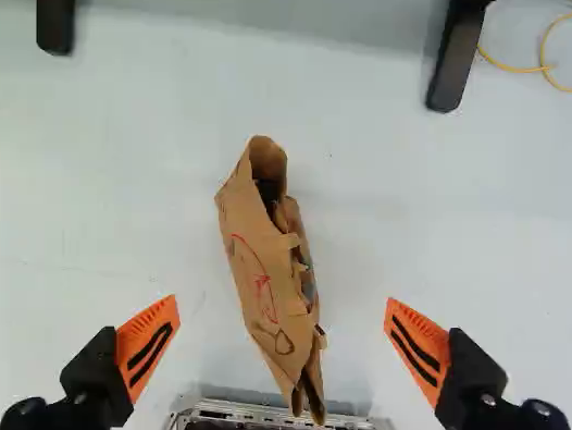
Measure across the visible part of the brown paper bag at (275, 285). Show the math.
Real span ~ 34.8 cm
Endpoints: (243, 152), (304, 399)
Apparent span = sqrt((304 - 243)**2 + (399 - 152)**2) = 254 px
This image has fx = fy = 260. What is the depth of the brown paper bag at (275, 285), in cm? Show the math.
Depth = focal length * real span / apparent span = 260 * 34.8 / 254 = 35.6 cm
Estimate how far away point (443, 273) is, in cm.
66.1
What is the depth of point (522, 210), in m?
0.63
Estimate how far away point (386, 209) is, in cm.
63.5
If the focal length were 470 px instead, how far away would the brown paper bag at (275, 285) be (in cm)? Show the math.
Depth = focal length * real span / apparent span = 470 * 34.8 / 254 = 64.4 cm
